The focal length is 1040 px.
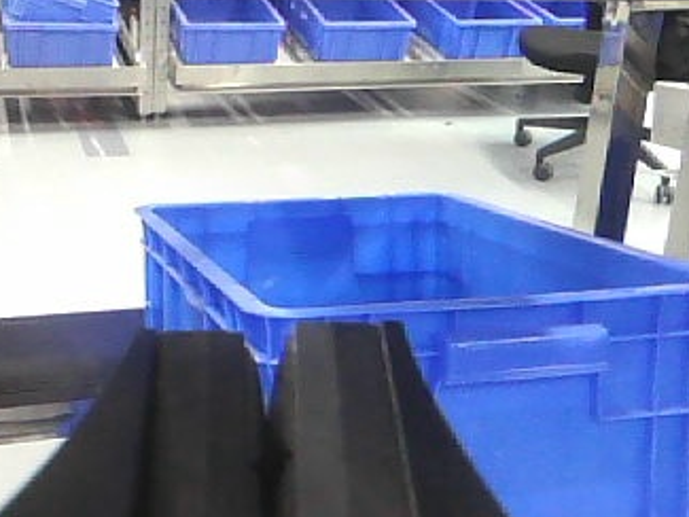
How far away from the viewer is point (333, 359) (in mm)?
111

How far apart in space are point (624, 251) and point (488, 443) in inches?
8.93

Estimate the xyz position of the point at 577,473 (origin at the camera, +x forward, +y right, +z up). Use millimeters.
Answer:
(670, 140, -128)

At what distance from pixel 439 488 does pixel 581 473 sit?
604mm

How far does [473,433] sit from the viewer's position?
637 millimetres

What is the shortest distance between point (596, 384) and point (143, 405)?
0.586m

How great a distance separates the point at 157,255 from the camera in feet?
2.740

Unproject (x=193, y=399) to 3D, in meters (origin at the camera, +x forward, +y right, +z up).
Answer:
(0.105, -0.015, -0.014)

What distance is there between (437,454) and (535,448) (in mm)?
574

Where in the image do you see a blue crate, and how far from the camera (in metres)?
(503,327), 0.626 metres

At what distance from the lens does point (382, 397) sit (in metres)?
0.105

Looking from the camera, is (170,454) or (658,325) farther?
(658,325)

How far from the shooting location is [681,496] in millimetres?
698

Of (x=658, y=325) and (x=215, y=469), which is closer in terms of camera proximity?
(x=215, y=469)

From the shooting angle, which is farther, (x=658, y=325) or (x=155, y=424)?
(x=658, y=325)

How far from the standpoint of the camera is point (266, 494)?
0.095m

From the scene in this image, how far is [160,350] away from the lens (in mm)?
114

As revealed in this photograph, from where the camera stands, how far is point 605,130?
100.8cm
